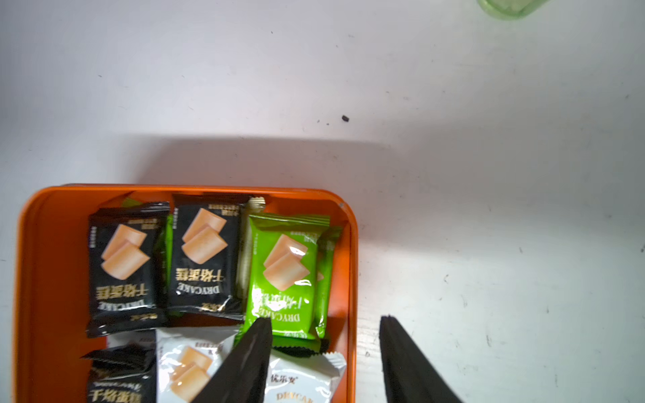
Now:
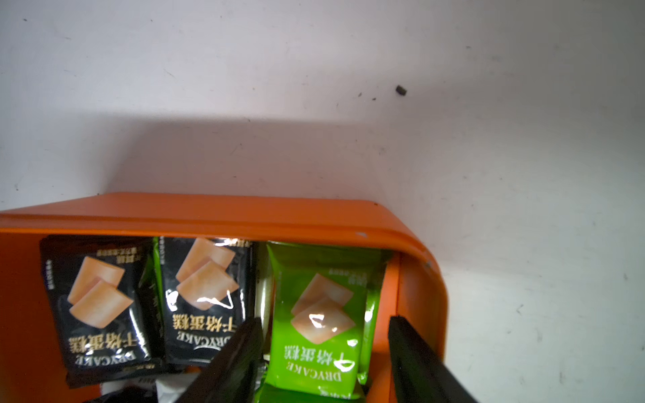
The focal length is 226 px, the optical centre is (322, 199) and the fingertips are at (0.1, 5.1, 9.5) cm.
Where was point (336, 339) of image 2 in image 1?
[296, 286]
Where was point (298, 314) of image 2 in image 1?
[269, 267]
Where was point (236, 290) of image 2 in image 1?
[225, 248]
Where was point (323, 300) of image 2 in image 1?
[287, 255]
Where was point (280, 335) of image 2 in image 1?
[255, 285]
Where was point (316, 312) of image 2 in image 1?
[281, 264]
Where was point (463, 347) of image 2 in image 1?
[406, 313]
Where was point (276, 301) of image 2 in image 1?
[253, 259]
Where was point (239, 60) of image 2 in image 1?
[238, 99]
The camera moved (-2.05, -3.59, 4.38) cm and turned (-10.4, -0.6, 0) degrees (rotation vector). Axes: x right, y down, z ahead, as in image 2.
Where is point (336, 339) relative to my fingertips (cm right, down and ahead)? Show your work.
Match in image 1: (296, 286)
Lens distortion: small
Without the rotation = (296, 286) rotated by (10.4, 0.6, 0) degrees = (300, 241)
Disparity in y = 241 - 339 = -98 px
Pixels from centre = 241 - 199 = 42 px
Depth = (focal length · move down - pixels from centre · move ahead) / disparity = (226 · (-3.59) - 42 · 4.38) / (-98) = (-811.34 - 183.96) / (-98) = -995.3 / (-98) = 10.2 cm
Right of the camera ≈ 0.7 cm
Down from the camera ≈ 5.9 cm
From the fingertips = (right, down, depth) - fingertips = (0.7, 5.9, 10.2) - (0.1, 5.1, 9.5) = (0.6, 0.8, 0.7) cm
Between the fingers? maybe
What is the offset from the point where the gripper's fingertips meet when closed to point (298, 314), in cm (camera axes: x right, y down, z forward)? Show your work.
Match in image 1: (269, 267)
Lens distortion: small
Without the rotation = (269, 267) rotated by (10.4, 0.6, 0) degrees = (273, 224)
Disparity in y = 224 - 314 = -90 px
Pixels from centre = 224 - 199 = 25 px
Depth = (focal length · move down - pixels from centre · move ahead) / disparity = (226 · (-3.59) - 25 · 4.38) / (-90) = (-811.34 - 109.5) / (-90) = -920.84 / (-90) = 10.2 cm
Right of the camera ≈ -1.1 cm
Down from the camera ≈ 4.8 cm
From the fingertips = (right, down, depth) - fingertips = (-1.1, 4.8, 10.2) - (0.1, 5.1, 9.5) = (-1.2, -0.3, 0.7) cm
Between the fingers? maybe
